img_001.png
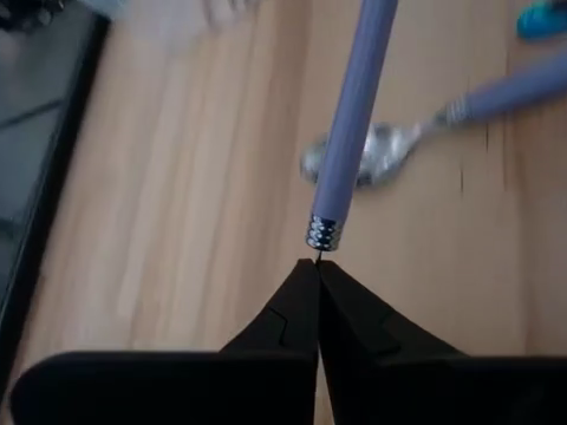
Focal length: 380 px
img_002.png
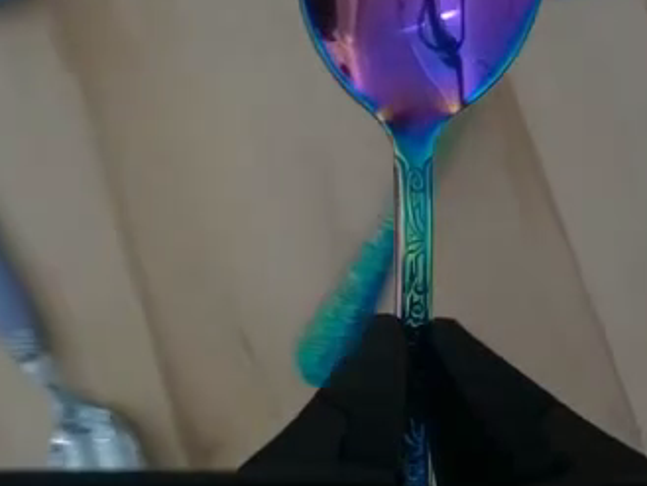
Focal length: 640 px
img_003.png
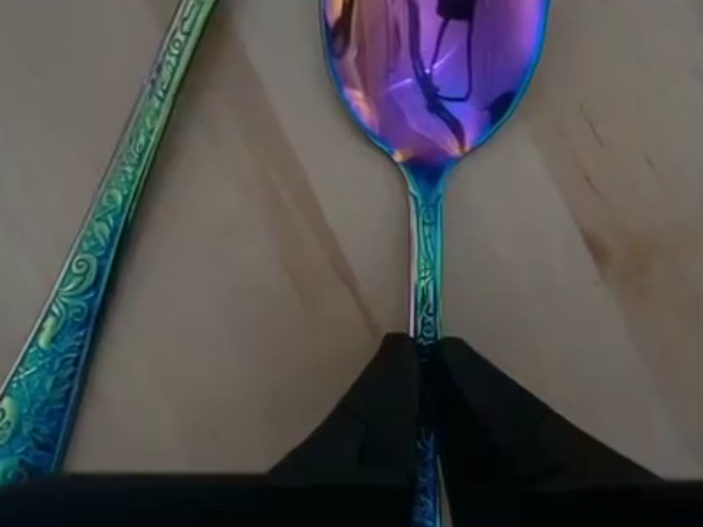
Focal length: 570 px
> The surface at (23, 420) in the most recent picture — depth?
roughly 4.1 inches
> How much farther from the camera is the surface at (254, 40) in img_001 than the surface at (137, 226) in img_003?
6.8 inches
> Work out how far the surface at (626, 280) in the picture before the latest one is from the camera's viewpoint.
roughly 7.4 inches
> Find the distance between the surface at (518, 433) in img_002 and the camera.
roughly 2.6 inches
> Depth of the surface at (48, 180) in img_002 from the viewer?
roughly 9.0 inches
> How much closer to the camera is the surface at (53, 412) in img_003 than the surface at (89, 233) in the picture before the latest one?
4.8 inches
